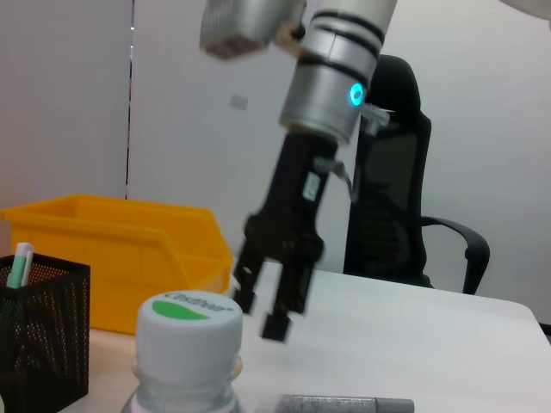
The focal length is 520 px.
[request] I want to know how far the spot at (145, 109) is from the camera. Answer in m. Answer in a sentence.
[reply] The range from the camera to the spot at (145, 109) is 0.908 metres.
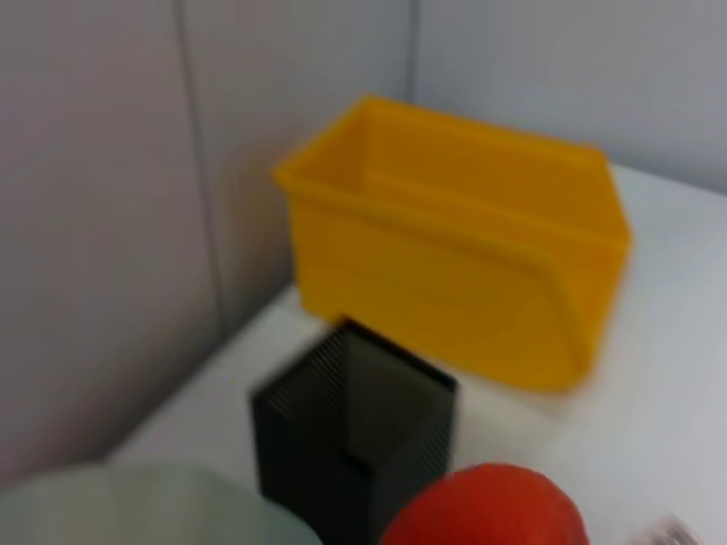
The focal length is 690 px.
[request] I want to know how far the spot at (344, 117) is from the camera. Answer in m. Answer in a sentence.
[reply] The range from the camera to the spot at (344, 117) is 0.506 metres.
